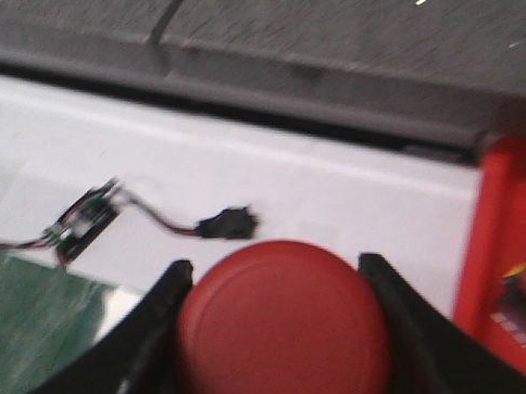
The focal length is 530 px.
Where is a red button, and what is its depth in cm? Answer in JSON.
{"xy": [284, 338], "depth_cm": 8.4}
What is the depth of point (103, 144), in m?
0.447
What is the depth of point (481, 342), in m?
0.313
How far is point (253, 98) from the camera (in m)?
0.414
